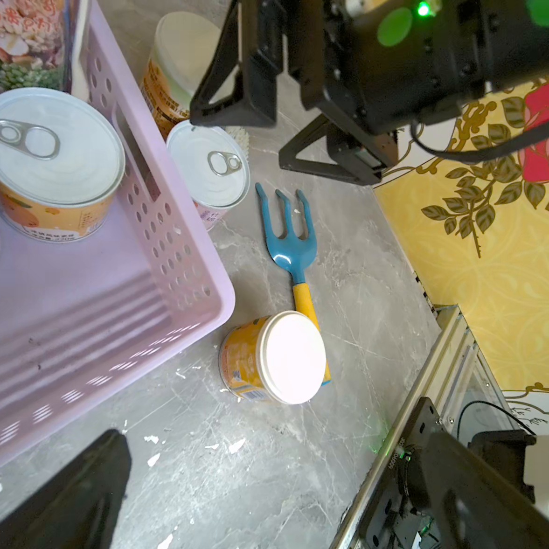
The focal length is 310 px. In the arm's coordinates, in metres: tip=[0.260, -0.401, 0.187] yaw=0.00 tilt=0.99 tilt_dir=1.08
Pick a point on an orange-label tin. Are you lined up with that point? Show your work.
Orange-label tin: pixel (48, 160)
Where the gripper would land, going straight down: (129, 417)
Offset right in the image ≈ -0.081 m
Offset up in the image ≈ 0.139 m
Image right, in the arm's axes = (cos(yaw), sin(yaw)) = (cos(0.00), sin(0.00)) = (1.000, 0.000)
Image up, in the arm's axes = (-sin(yaw), cos(yaw)) = (0.000, 1.000)
Move = offset right × image right + offset up × image up = -0.081 × (1.000, 0.000) + 0.139 × (0.000, 1.000) = (-0.081, 0.139) m
Goal = tip + move = (0.260, -0.401) + (-0.081, 0.139) = (0.179, -0.262) m
Distance to move = √((-0.081)² + 0.139²) = 0.161 m
Lined up (within 0.02 m)? 0.161 ≥ 0.02, so no
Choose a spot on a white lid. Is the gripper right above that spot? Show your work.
White lid: pixel (281, 359)
Where the gripper would land, going straight down: (129, 417)
Offset right in the image ≈ 0.086 m
Offset up in the image ≈ 0.038 m
Image right, in the arm's axes = (cos(yaw), sin(yaw)) = (cos(0.00), sin(0.00)) = (1.000, 0.000)
Image up, in the arm's axes = (-sin(yaw), cos(yaw)) = (0.000, 1.000)
Move = offset right × image right + offset up × image up = 0.086 × (1.000, 0.000) + 0.038 × (0.000, 1.000) = (0.086, 0.038) m
Goal = tip + move = (0.260, -0.401) + (0.086, 0.038) = (0.346, -0.363) m
Distance to move = √(0.086² + 0.038²) = 0.094 m
Lined up (within 0.02 m)? 0.094 ≥ 0.02, so no
